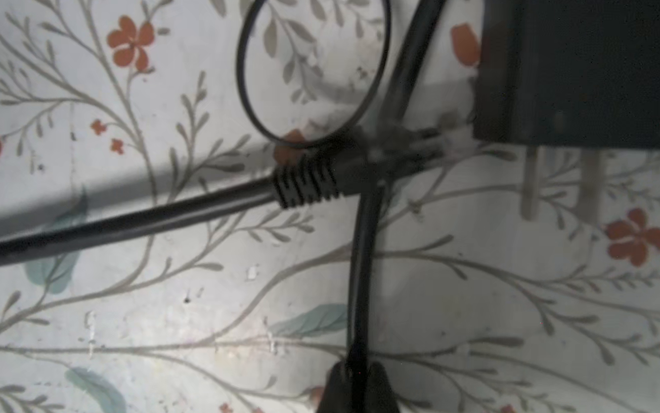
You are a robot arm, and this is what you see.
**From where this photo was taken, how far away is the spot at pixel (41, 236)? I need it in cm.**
10 cm

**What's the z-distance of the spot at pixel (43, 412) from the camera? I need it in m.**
0.12 m

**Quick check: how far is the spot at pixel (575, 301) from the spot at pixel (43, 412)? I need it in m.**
0.16 m

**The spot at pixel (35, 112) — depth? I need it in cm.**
10 cm

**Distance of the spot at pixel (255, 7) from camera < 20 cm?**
yes

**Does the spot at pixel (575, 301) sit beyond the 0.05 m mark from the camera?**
yes

